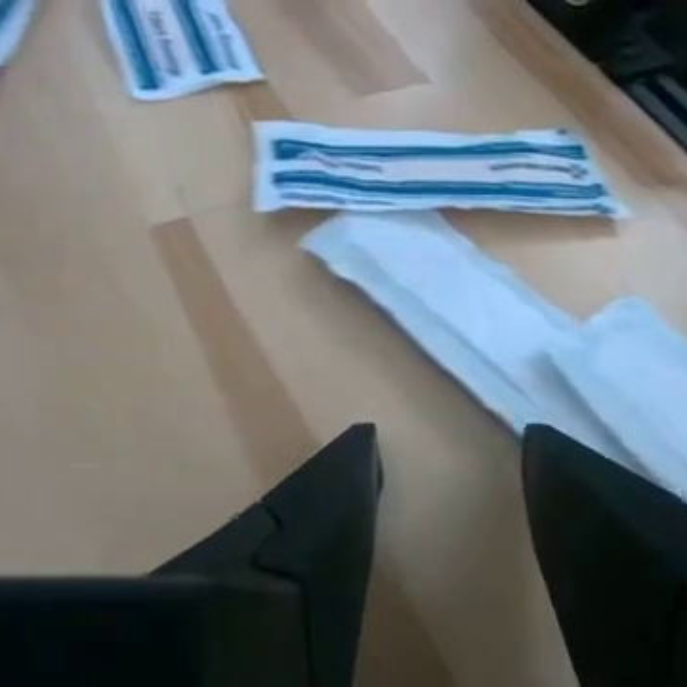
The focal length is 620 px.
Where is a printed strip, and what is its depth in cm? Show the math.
Location: (430, 170)
Edges: (254, 165), (599, 171)
Span in the image = sqrt((599 - 254)^2 + (171 - 165)^2) = 345 px
Real span: about 8.8 cm
Distance = focal length * real span / span in the image = 620 * 8.8 / 345 = 15.8 cm
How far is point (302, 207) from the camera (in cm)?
14.1
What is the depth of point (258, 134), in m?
0.152
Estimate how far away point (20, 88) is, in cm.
15.2
